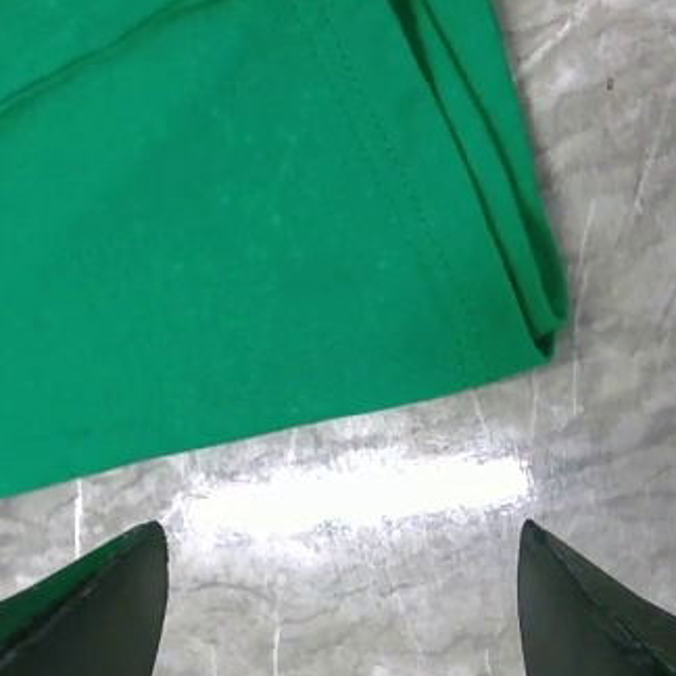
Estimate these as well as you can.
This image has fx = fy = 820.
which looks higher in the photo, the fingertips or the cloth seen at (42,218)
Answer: the cloth seen at (42,218)
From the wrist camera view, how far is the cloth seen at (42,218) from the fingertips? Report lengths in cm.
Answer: 15.2 centimetres
